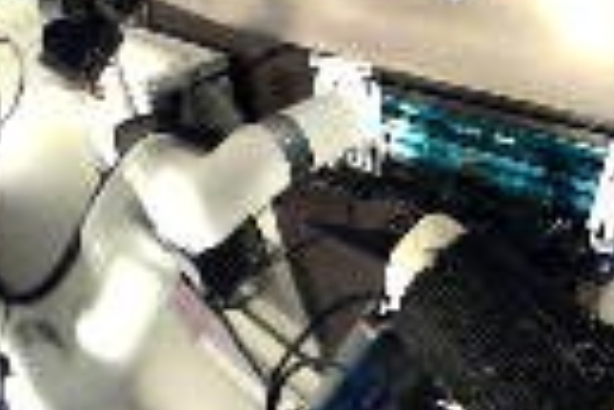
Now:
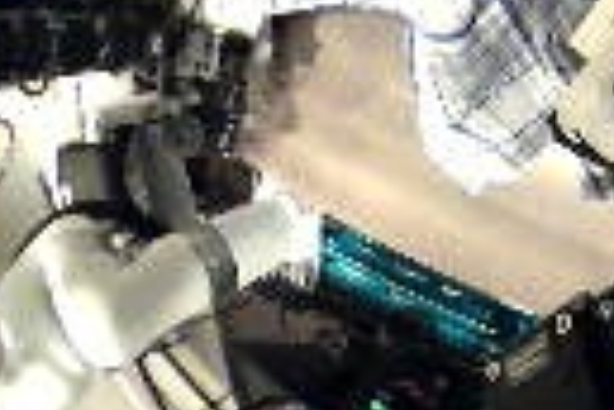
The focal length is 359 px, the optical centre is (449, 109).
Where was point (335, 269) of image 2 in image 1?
[397, 149]
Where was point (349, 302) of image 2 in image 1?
[413, 176]
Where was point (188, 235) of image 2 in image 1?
[259, 124]
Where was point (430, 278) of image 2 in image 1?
[484, 128]
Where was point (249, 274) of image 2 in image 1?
[320, 155]
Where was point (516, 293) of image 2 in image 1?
[561, 94]
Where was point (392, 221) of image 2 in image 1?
[444, 54]
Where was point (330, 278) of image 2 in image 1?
[394, 158]
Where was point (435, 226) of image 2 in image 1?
[482, 47]
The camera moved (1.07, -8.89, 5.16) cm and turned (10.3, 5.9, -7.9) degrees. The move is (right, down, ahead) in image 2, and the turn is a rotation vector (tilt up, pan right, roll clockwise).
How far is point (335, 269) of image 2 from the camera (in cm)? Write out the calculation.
In image 1: (397, 149)
Lens distortion: too large to triangulate
Estimated depth: about 46.4 cm
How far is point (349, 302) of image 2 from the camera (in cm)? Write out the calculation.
In image 1: (413, 176)
Lens distortion: too large to triangulate
Estimated depth: about 46.6 cm
